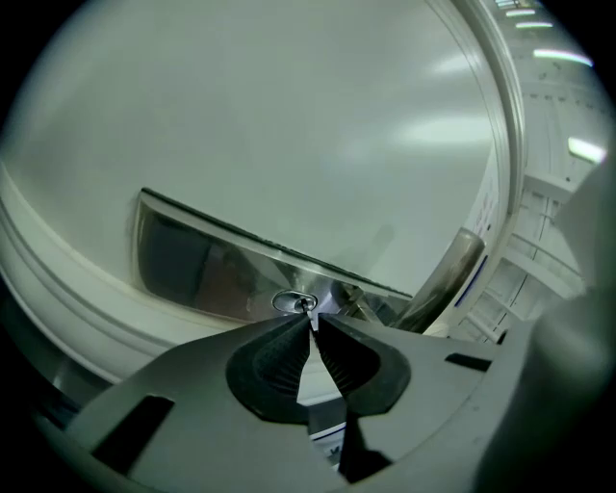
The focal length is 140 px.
What depth would a depth sensor at the camera report for the spot at pixel (x=363, y=233)? 4.5 inches or so.
Is the spot at pixel (x=270, y=127) further back in the scene than the spot at pixel (x=432, y=201)? (yes/no) No
What's the camera depth reading for the spot at pixel (x=387, y=238)? It's roughly 5.0 inches from the lens.
is the spot at pixel (x=397, y=211) behind the spot at pixel (x=192, y=196) depth-wise
(yes/no) Yes
Is the spot at pixel (x=317, y=153) less than 1 inch away from where the picture was taken? (yes/no) No
So how far is the spot at pixel (x=363, y=233) from the spot at pixel (x=432, y=201)? Approximately 3.9 inches.
